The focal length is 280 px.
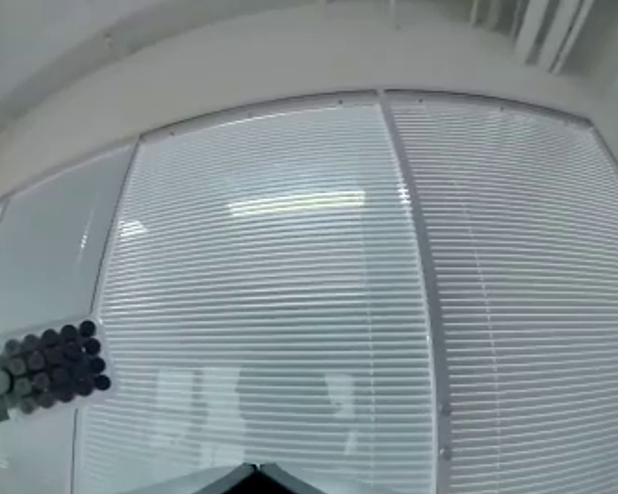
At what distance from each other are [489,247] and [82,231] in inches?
55.45

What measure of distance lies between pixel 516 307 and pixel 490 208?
0.306 meters

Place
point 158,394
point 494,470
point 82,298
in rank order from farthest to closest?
point 82,298, point 158,394, point 494,470

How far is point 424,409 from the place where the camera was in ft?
1.878

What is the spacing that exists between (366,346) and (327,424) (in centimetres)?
21.2

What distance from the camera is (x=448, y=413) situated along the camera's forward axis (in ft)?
1.836

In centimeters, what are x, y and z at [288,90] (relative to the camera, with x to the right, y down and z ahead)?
(-6.8, -63.7, 112.4)

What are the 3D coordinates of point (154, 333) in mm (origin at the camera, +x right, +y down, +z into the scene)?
(-446, 235, 707)

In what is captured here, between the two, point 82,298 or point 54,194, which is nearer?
point 82,298

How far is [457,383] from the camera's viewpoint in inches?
23.32

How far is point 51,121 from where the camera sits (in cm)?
143.4

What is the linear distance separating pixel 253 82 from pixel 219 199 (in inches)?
24.43

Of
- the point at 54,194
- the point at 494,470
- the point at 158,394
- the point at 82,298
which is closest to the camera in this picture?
the point at 494,470

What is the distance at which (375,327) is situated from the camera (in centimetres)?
67.8

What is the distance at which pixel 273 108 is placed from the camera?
3.639 feet

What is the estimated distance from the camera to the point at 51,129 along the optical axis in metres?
1.375

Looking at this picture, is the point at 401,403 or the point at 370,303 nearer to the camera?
the point at 401,403

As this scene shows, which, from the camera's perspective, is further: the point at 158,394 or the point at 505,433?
the point at 158,394

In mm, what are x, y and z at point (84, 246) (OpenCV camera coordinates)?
(-848, -49, 892)

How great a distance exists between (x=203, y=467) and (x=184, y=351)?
0.315m

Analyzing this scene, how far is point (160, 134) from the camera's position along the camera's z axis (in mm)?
1129

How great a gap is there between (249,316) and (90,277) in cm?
63.3

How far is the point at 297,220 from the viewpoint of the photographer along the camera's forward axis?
2.789ft
